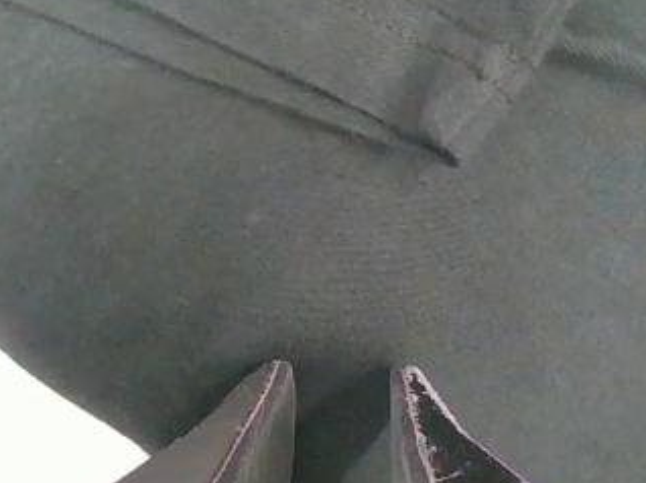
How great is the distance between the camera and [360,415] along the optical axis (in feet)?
0.479

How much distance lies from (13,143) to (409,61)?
66 millimetres

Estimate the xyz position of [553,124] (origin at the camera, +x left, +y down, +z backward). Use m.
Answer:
(-0.043, -0.022, -0.146)

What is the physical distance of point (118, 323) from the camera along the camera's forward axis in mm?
135

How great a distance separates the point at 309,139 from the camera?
138 millimetres

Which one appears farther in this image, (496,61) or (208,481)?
(496,61)

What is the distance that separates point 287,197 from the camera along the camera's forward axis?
0.450ft

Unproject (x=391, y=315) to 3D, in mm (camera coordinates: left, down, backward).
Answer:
(-12, 13, -143)

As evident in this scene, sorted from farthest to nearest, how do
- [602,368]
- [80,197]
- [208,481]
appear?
[602,368], [80,197], [208,481]

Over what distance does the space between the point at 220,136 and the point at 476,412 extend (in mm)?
70

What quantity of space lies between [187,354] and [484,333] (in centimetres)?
5.4

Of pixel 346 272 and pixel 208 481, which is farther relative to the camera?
pixel 346 272

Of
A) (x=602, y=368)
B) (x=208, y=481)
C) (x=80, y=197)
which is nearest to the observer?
(x=208, y=481)

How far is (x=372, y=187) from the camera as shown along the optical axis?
5.50 inches

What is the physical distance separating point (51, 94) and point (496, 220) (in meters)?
0.079

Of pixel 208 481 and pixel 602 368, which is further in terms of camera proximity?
pixel 602 368

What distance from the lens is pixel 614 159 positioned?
5.87 inches

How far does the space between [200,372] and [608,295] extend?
7.9cm

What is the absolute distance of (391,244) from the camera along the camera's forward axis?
141mm

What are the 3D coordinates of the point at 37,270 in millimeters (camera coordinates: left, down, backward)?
(46, 5, -131)

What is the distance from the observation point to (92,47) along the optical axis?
130mm

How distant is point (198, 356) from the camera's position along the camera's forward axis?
0.454 ft
